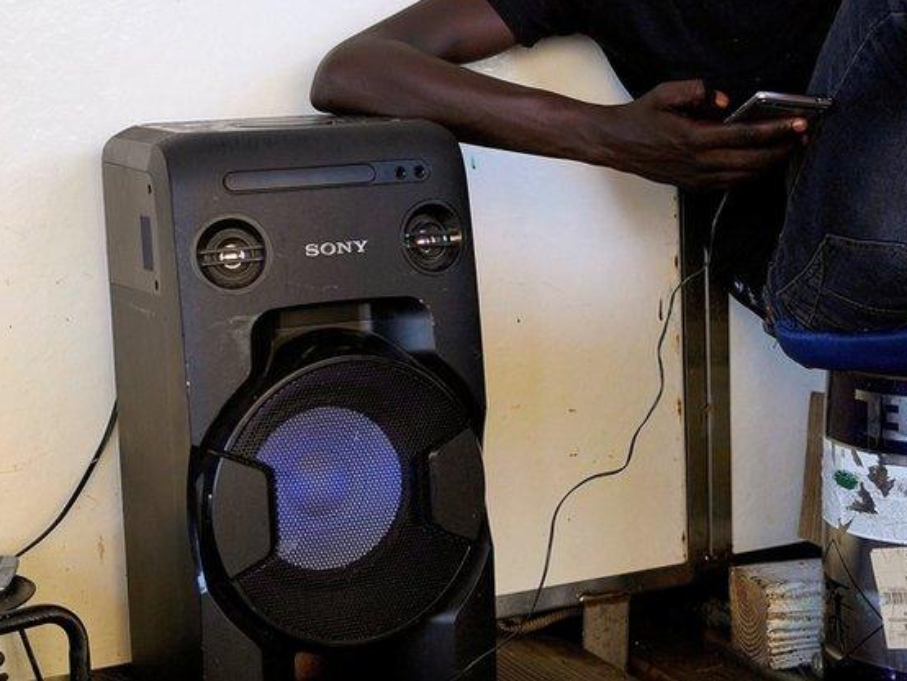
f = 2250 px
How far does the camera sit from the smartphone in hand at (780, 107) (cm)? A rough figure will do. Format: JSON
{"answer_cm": 214}
